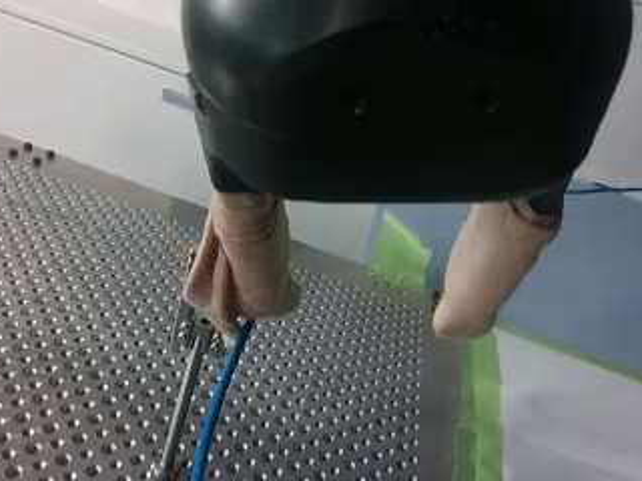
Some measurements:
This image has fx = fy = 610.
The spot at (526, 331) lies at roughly 75.0 centimeters from the camera.
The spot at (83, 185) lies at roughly 72.3 centimeters from the camera.
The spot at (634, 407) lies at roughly 66.8 centimeters from the camera.
